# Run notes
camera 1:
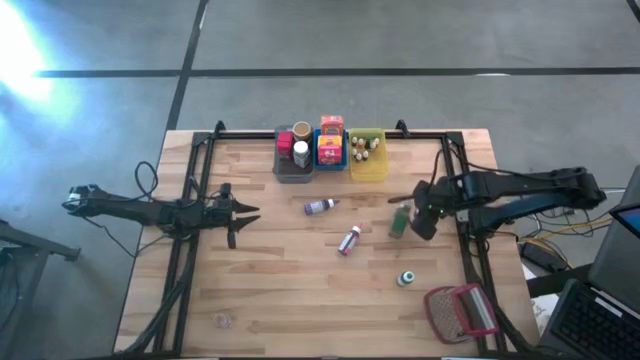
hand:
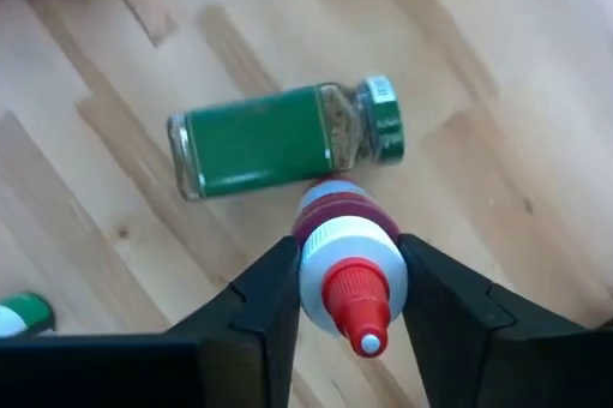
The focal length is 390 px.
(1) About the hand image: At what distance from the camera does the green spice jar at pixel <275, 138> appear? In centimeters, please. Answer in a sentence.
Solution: That's 17.6 centimeters.
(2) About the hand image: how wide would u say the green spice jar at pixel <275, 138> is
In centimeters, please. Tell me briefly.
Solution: 4.0 centimeters or so.
